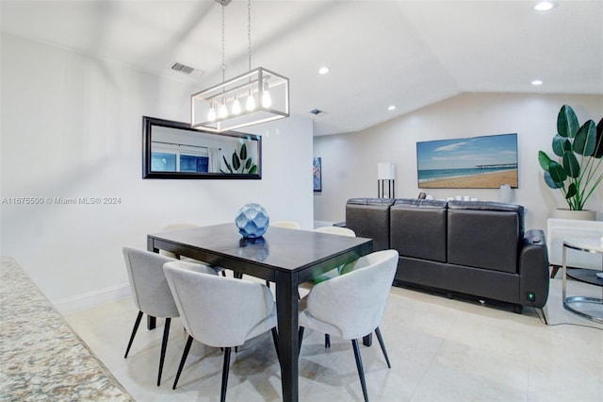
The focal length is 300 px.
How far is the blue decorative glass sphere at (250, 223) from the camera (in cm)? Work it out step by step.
Endpoints: (252, 202), (252, 238)
Actual span: about 28.3 cm
Apparent span = 238 - 202 = 36 px
Depth = focal length * actual span / apparent span = 300 * 28.3 / 36 = 235.8 cm
